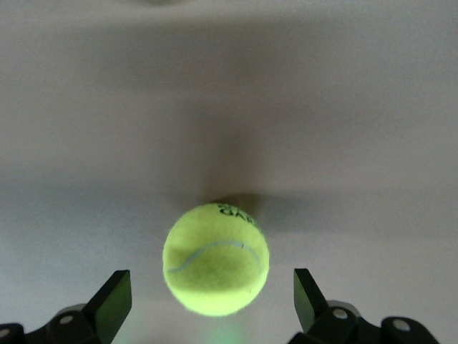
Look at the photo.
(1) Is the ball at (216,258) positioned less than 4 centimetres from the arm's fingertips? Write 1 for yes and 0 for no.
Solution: 1
